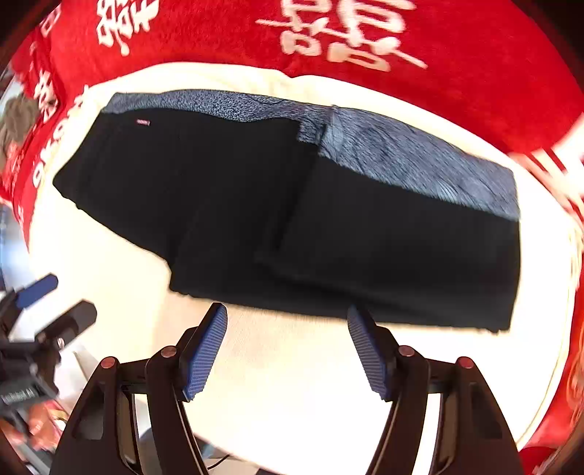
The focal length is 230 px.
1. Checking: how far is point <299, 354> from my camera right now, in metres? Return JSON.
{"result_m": 0.185}
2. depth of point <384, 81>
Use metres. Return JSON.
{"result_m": 0.179}
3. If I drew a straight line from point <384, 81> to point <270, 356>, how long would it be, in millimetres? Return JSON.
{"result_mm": 305}
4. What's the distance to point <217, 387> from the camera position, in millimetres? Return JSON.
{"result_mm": 188}
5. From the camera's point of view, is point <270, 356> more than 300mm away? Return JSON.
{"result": false}
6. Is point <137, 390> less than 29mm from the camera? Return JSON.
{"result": false}
